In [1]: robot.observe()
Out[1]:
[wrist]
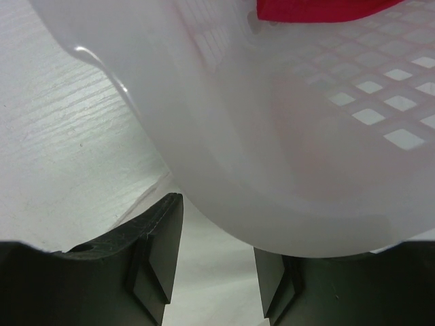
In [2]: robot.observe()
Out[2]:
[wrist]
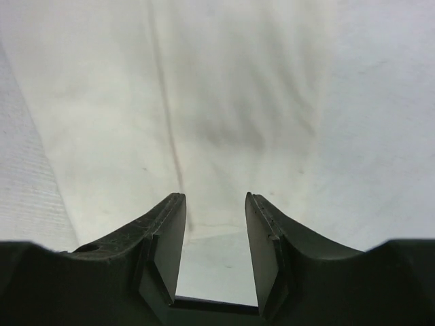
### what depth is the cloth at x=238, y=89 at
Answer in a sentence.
From where the picture was taken, the cloth at x=238, y=89 is about 211 millimeters away.

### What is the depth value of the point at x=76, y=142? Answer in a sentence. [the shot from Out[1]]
Measured from the camera, the point at x=76, y=142 is 149 millimeters away.

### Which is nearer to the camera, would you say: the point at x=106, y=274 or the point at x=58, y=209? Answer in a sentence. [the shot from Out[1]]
In the comparison between the point at x=106, y=274 and the point at x=58, y=209, the closer to the camera is the point at x=106, y=274.

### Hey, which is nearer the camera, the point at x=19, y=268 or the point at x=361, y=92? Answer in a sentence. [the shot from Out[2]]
Between the point at x=19, y=268 and the point at x=361, y=92, the one that comes first in depth is the point at x=19, y=268.

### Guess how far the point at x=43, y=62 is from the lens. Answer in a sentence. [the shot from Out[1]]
The distance from the camera to the point at x=43, y=62 is 132 millimeters.

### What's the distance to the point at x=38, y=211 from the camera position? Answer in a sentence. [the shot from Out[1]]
The picture puts the point at x=38, y=211 at a depth of 163 millimeters.

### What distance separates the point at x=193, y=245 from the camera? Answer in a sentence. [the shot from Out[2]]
The camera sees the point at x=193, y=245 at a depth of 278 millimeters.

